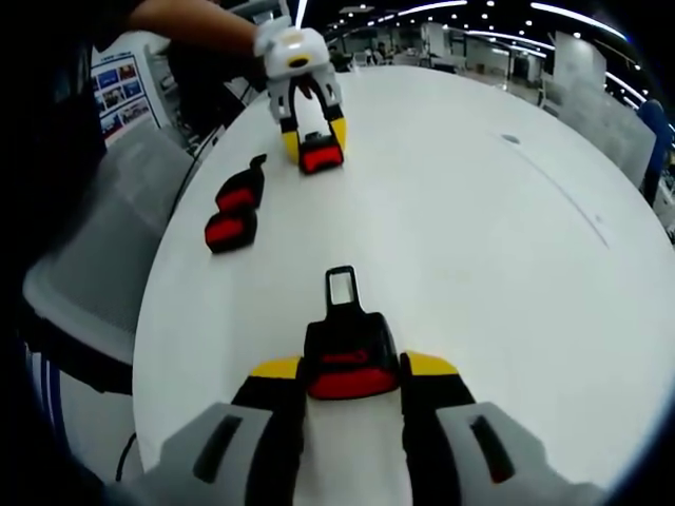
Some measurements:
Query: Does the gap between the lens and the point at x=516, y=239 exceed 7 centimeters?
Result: yes
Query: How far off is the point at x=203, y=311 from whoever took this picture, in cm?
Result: 16.5 centimeters
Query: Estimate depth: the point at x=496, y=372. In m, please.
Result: 0.105 meters
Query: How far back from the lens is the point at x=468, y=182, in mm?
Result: 212 millimeters
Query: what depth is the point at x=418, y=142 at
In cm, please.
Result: 27.9 centimeters
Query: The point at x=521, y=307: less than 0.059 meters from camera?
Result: no
